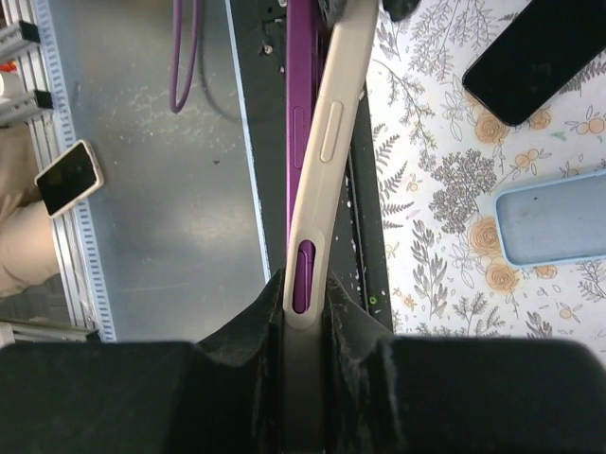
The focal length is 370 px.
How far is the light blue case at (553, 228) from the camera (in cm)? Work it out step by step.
Real size ~ 7.9 cm
Edges: (548, 178), (558, 263)
Size in the image = sqrt((558 - 548)**2 + (263 - 178)**2) = 86 px
Depth = focal length * real size / size in the image = 370 * 7.9 / 86 = 34.0 cm
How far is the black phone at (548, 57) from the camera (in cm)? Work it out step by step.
Real size ~ 7.1 cm
Edges: (511, 22), (571, 79)
Size in the image = sqrt((571 - 511)**2 + (79 - 22)**2) = 83 px
Depth = focal length * real size / size in the image = 370 * 7.1 / 83 = 31.7 cm
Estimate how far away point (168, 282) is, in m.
0.57
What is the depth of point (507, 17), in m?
0.33
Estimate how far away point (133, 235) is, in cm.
58.7
